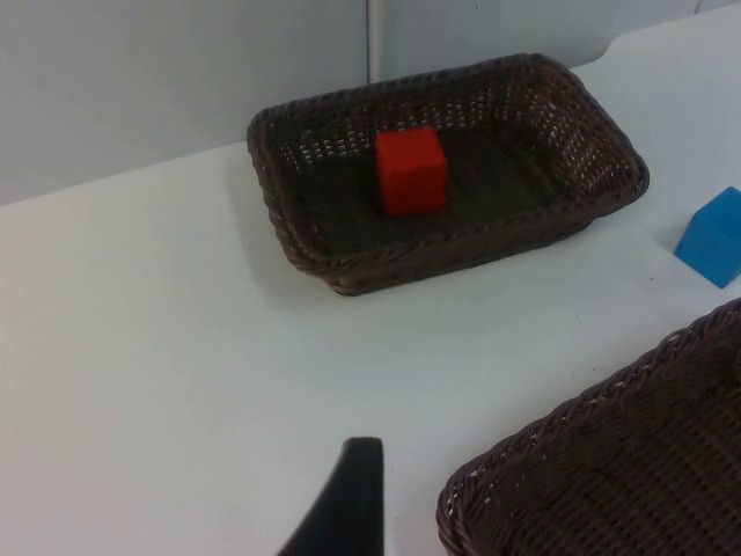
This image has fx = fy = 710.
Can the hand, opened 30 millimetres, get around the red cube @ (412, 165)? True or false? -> False.
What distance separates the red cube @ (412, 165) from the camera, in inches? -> I'd say 22.2 inches.
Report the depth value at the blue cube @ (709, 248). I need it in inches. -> 22.2 inches or so.
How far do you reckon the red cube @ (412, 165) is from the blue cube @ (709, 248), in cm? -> Looks like 24.3 centimetres.
